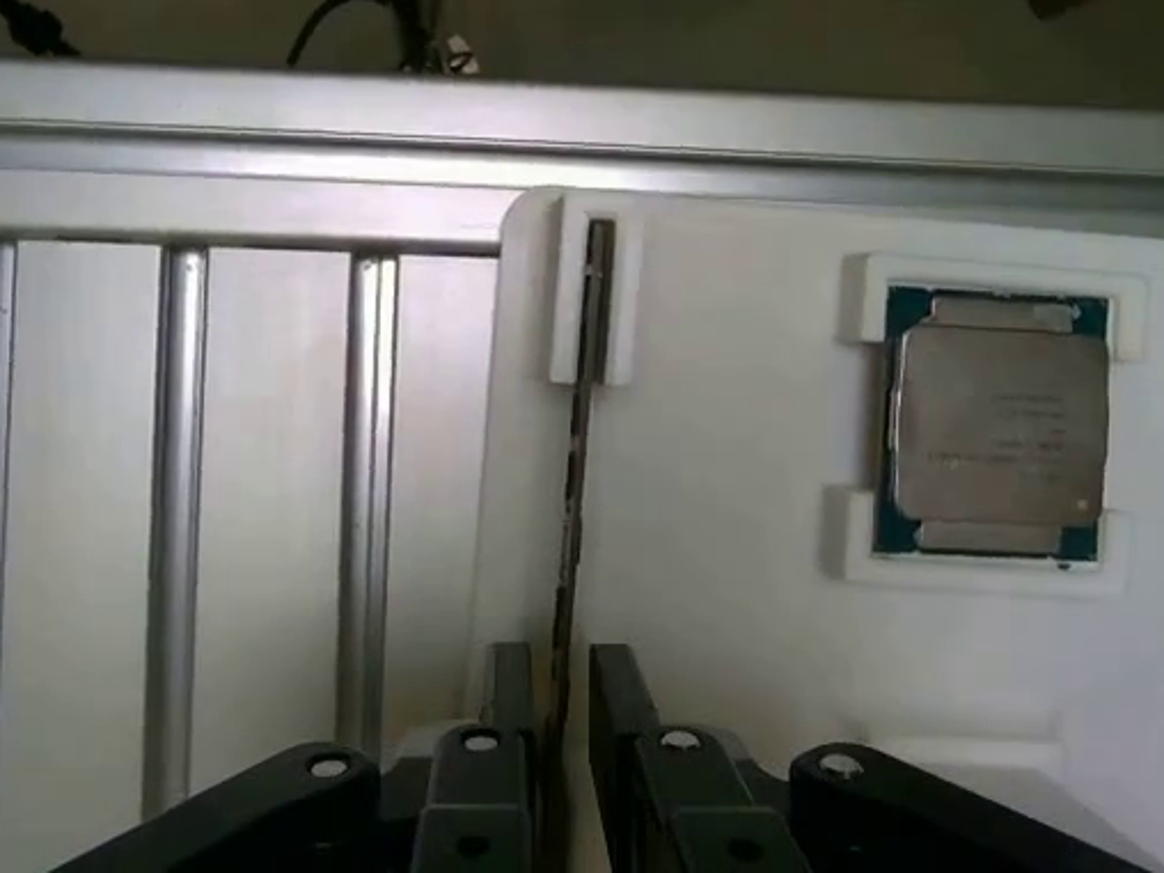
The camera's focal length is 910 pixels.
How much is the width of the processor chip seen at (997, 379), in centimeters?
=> Roughly 4.3cm.
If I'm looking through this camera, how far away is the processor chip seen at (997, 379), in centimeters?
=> Roughly 17.4cm.
